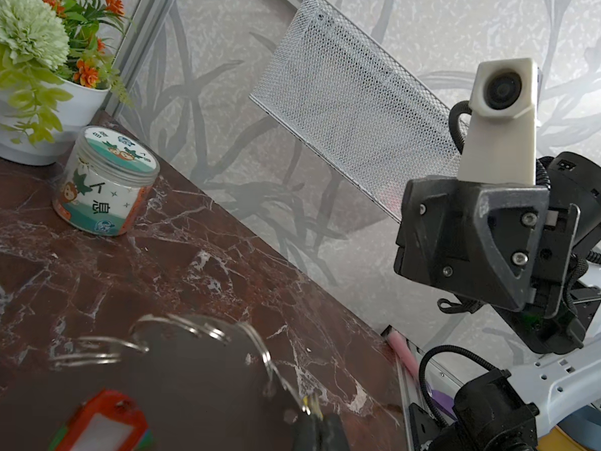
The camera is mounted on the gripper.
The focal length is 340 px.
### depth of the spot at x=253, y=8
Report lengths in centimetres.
65 centimetres

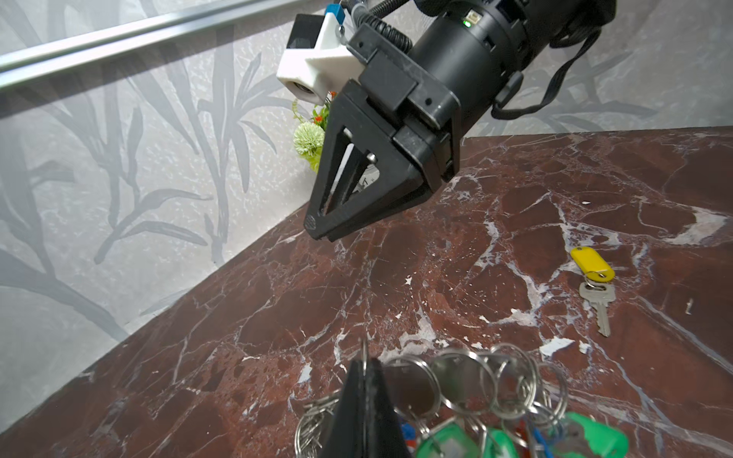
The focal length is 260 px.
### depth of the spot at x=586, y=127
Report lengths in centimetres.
50 centimetres

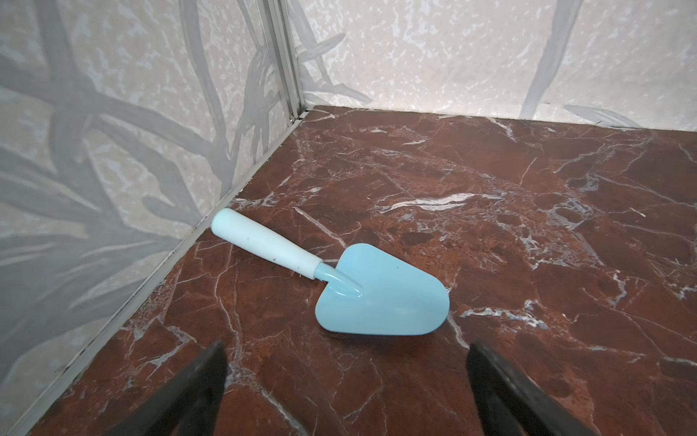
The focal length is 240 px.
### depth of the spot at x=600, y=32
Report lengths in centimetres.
30 centimetres

